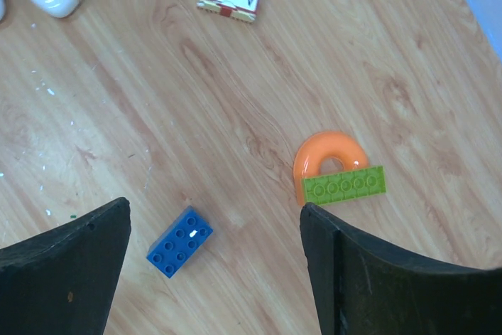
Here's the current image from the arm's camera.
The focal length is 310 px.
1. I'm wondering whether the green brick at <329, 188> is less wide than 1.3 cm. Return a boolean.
false
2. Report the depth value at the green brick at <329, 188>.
33.6 cm
